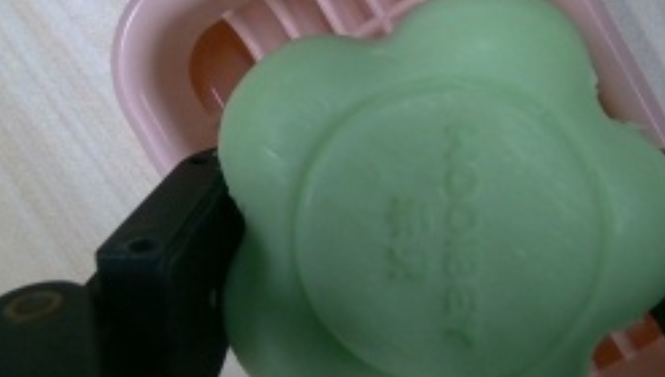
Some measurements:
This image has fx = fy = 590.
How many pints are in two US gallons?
There are 16 US pints in two US gallons.

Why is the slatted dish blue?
It isn't blue; it's pink

the depth at the green flower-shaped soap bar at (450,232)? Give it in centimetres. Say it as you would aloud.
seven centimetres

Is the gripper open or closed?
Open, around the green object

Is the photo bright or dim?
Rather dim

distance point (491,173) and point (569,206)
Give it in centimetres. Say it as you would aloud.
one centimetre

